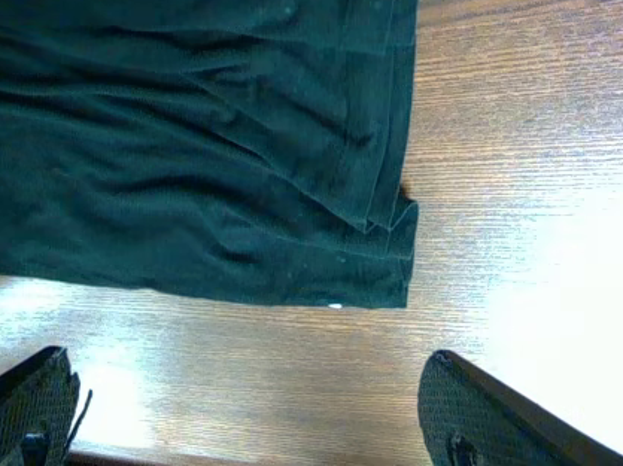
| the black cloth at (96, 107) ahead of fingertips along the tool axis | 24.4 centimeters |
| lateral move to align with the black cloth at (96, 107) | 10.2 centimeters left |
